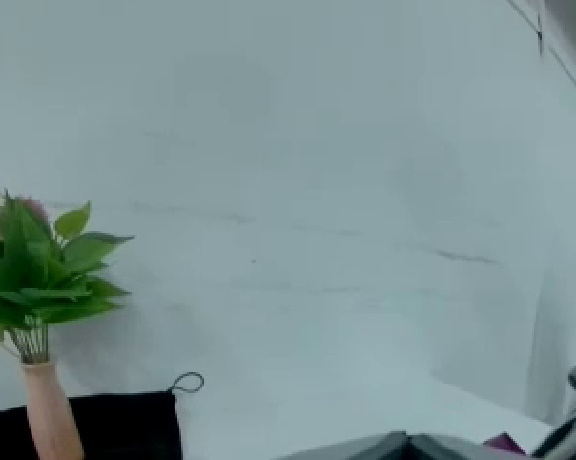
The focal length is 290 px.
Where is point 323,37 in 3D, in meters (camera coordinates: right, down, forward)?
(0.042, -0.387, 0.561)

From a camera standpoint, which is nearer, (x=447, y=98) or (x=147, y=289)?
(x=147, y=289)

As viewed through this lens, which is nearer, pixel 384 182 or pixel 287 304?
pixel 287 304

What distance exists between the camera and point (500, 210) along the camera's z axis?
674 mm

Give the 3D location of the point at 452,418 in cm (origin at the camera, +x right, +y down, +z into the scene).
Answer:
(25.5, 32.0, 35.9)

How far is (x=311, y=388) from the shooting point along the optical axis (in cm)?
49.0

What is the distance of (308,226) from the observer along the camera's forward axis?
1.705ft

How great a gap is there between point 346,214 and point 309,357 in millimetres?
271

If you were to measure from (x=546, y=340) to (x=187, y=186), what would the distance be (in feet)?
4.013

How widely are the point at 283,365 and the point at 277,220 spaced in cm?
24.7

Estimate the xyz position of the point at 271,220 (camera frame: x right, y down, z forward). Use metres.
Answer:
(-0.027, -0.016, 0.504)

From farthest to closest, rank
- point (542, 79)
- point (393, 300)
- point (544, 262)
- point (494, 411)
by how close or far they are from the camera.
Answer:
point (542, 79) → point (544, 262) → point (393, 300) → point (494, 411)

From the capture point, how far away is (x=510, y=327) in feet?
2.164

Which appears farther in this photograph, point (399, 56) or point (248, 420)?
point (399, 56)

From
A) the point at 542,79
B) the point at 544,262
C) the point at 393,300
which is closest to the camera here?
the point at 393,300

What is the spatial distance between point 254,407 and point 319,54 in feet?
2.147

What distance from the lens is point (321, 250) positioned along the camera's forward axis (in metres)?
0.521

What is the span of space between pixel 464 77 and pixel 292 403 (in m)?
0.900

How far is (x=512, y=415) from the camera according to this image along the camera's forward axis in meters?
0.331

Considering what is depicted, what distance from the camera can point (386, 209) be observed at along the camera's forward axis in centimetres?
56.4

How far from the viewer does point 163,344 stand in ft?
1.446

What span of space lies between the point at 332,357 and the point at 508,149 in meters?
0.794

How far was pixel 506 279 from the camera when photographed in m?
0.664
